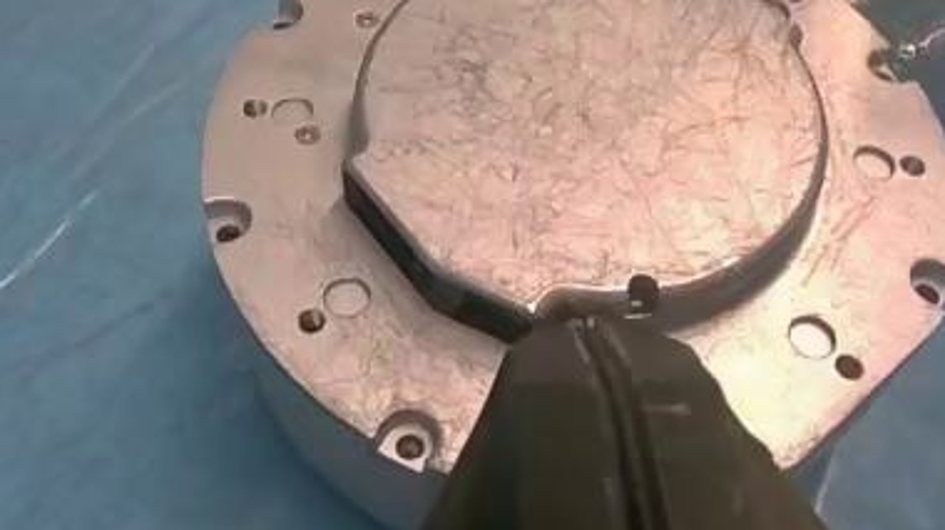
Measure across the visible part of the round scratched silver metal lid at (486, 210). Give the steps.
Physical size: about 9.2 cm
Edges: (218, 255), (942, 136)
Apparent size = sqrt((942 - 218)^2 + (255 - 136)^2) = 734 px
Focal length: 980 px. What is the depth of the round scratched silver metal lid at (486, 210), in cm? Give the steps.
Depth = focal length * physical size / apparent size = 980 * 9.2 / 734 = 12.3 cm
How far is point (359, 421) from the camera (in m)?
0.101
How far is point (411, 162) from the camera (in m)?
0.112
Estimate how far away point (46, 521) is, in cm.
12.6
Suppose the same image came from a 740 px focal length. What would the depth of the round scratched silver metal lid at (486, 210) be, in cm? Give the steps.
Depth = focal length * physical size / apparent size = 740 * 9.2 / 734 = 9.3 cm
